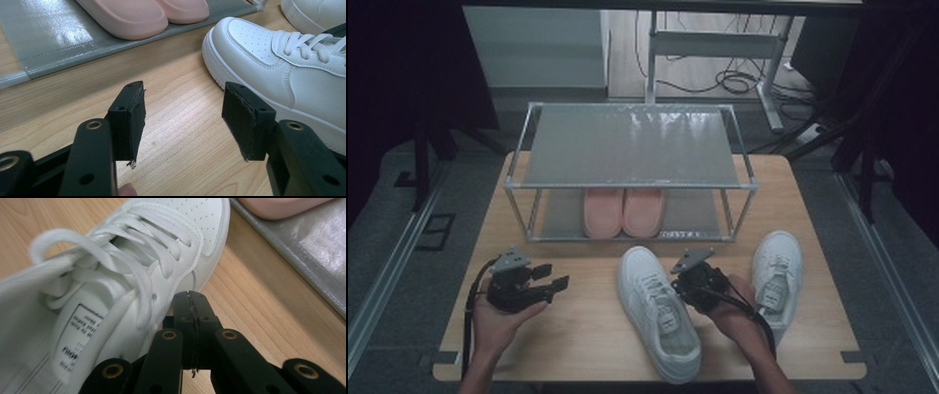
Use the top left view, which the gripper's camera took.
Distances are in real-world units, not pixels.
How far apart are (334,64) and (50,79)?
0.929ft

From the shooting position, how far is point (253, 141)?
0.264 feet

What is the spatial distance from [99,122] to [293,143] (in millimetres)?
76

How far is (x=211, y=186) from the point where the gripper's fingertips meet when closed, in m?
0.09

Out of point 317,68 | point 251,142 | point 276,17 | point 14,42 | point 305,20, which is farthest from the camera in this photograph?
point 276,17

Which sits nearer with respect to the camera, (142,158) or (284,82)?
(142,158)

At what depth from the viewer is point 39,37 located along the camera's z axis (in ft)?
0.68

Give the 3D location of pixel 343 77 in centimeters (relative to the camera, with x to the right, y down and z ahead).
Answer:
(15.9, -1.9, 16.3)

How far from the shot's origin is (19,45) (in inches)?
7.68

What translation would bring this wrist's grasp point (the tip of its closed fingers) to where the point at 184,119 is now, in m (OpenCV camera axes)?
(0.003, 0.021, 0.081)

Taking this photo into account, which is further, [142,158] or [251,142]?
[142,158]

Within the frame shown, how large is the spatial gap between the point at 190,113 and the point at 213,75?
2.44 inches

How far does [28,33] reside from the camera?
207 mm

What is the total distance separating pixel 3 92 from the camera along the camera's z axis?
0.539ft

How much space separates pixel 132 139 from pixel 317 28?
1.414 ft

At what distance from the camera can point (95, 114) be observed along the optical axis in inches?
6.81

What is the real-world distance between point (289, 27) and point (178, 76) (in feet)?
1.04

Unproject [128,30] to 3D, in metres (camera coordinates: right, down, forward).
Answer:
(-0.054, -0.082, 0.215)

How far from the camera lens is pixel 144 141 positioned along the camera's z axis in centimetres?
16.9

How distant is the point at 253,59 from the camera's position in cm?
19.5

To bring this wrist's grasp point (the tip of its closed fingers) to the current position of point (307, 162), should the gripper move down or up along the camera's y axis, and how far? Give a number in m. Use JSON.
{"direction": "down", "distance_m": 0.018}

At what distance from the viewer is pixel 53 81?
0.18 metres

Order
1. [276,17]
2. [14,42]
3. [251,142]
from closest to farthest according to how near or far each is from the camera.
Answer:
[251,142] < [14,42] < [276,17]

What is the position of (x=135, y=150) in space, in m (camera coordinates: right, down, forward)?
(-0.019, 0.026, 0.089)

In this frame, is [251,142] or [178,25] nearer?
[251,142]

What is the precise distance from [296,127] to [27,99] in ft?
0.69

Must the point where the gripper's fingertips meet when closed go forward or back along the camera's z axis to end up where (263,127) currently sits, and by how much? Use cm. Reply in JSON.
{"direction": "back", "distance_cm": 3.4}
